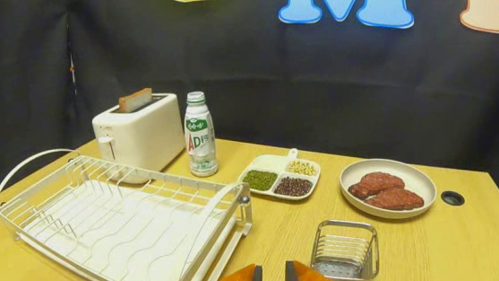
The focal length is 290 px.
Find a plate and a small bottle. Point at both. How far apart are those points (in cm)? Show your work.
Plate: pixel (272, 163), depth: about 66.5 cm
Small bottle: pixel (196, 121), depth: about 56.4 cm
Difference across the image: about 18.0 cm
Depth difference = 66.5 - 56.4 = 10.1 cm
Total distance = sqrt(difference across the image^2 + depth difference^2) = sqrt(18.0^2 + 10.1^2) = 20.6 cm
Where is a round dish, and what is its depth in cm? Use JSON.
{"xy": [408, 172], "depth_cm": 61.1}
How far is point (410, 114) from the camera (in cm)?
71.5
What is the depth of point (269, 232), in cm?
45.4
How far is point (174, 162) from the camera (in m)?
0.68
